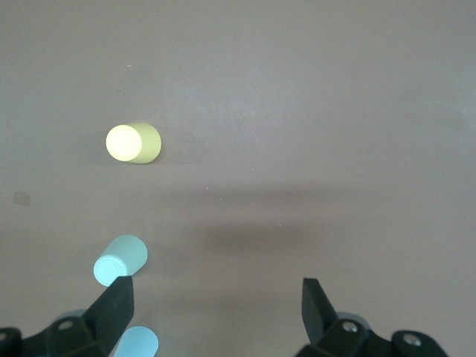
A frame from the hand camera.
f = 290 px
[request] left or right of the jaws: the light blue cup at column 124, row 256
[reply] left
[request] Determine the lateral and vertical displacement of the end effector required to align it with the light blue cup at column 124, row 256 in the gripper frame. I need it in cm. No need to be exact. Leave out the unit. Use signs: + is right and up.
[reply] (-18, -11)
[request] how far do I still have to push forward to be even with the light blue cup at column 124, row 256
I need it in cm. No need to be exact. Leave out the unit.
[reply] 31
